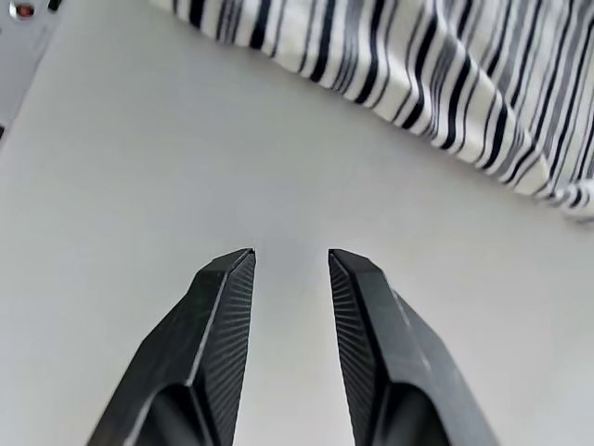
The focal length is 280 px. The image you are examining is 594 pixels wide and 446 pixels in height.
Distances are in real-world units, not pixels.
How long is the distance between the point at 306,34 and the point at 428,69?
2.47 inches

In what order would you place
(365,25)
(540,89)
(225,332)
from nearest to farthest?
(225,332) < (365,25) < (540,89)

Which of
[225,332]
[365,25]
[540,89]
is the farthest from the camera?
[540,89]

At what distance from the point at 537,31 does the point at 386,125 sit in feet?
0.332

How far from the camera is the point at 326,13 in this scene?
0.114m

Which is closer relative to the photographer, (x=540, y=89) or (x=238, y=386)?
(x=238, y=386)

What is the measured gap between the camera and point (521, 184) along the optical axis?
170mm

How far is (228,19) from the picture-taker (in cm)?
10.9

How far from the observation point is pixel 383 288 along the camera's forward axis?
0.219 feet

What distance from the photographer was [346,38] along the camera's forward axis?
11.7 cm

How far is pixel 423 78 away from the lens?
0.136 meters

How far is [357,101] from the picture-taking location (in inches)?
5.22

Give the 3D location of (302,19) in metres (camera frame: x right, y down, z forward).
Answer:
(0.002, -0.088, 0.112)

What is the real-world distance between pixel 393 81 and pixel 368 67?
0.044 feet

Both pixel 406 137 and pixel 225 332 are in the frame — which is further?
pixel 406 137

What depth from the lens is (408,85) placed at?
0.422 ft

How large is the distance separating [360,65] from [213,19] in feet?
0.203

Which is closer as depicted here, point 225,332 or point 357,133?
point 225,332

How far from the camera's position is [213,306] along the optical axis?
6.4cm

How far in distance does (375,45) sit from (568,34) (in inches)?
4.99

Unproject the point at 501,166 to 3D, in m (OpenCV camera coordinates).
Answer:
(0.117, -0.042, 0.160)

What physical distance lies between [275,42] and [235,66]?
19 mm

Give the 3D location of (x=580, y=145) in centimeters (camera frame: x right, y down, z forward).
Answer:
(17.9, -6.0, 17.5)
